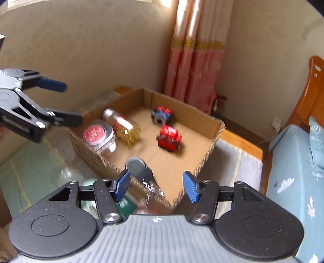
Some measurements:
The spot at (181, 62) appears at a camera distance of 649 millimetres.
As the crow flies, the spot at (181, 62) to the spot at (182, 24) is 190 millimetres.
The camera is separated from the red lid located at (99, 135) by 293 millimetres.
